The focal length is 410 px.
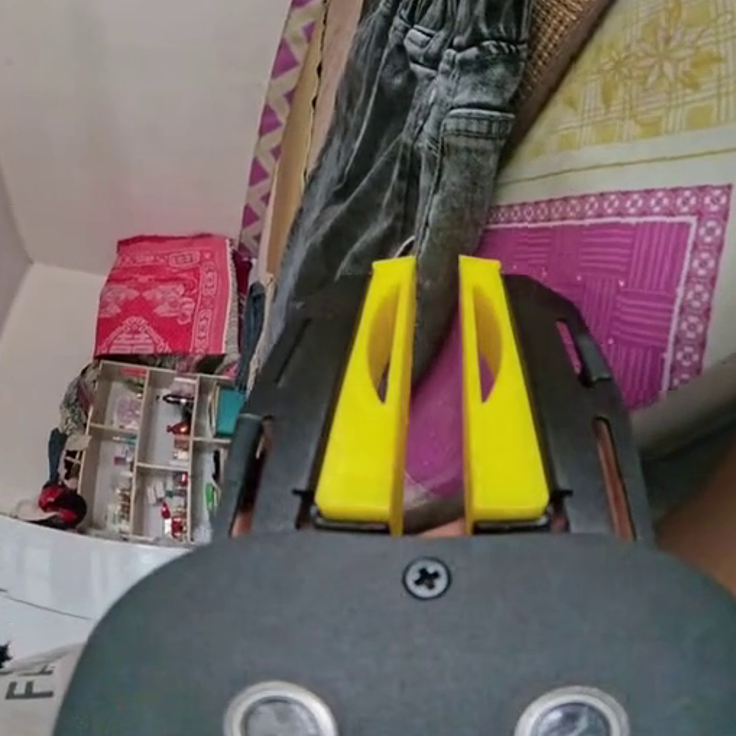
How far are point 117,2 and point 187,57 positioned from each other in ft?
1.979

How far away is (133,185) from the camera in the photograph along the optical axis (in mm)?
2953

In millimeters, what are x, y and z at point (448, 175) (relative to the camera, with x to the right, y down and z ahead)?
(54, -132, 260)

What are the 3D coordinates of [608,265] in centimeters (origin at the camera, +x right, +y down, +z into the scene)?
(12.8, -5.1, 19.1)

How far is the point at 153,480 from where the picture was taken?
3389 millimetres

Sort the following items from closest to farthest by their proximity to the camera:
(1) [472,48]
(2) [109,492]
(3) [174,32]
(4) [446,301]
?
(1) [472,48], (4) [446,301], (3) [174,32], (2) [109,492]

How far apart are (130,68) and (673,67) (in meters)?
3.123

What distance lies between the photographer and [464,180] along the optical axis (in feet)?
0.843

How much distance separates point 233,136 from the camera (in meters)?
2.618

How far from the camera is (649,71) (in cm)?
14.6

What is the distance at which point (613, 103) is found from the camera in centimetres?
17.3

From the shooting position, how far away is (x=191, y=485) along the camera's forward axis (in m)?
3.324

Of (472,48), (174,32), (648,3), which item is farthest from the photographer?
(174,32)

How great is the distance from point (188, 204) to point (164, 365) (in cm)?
137.2

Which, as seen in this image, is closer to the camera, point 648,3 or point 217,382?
point 648,3

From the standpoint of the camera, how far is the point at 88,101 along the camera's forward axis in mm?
2195

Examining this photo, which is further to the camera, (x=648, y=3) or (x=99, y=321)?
(x=99, y=321)

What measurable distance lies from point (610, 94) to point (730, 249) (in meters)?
0.123

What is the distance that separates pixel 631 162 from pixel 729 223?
0.228 feet

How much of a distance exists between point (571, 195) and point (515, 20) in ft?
0.428

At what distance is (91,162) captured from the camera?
8.817 ft

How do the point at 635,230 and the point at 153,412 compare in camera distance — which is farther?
the point at 153,412

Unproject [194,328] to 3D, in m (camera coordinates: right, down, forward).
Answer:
(-1.453, -0.271, 3.335)
